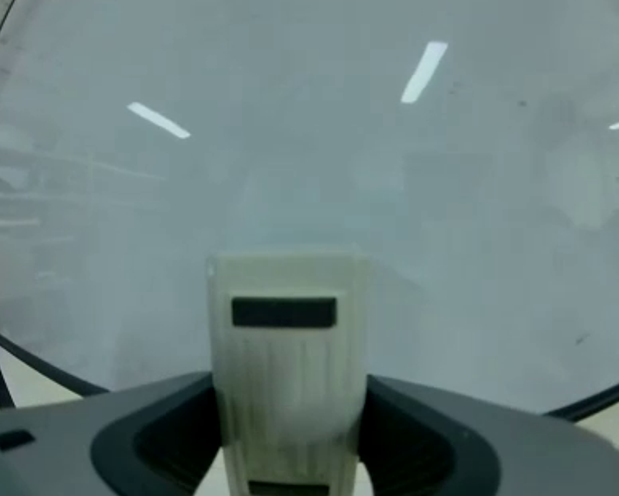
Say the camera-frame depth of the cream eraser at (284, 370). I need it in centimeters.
7.2 cm.

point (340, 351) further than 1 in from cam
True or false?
True

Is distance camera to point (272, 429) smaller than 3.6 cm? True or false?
False

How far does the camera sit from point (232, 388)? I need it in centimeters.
I'd say 7.2 cm.

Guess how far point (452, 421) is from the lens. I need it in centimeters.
Estimated at 5.0 cm.

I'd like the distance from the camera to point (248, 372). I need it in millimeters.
72 mm from the camera.

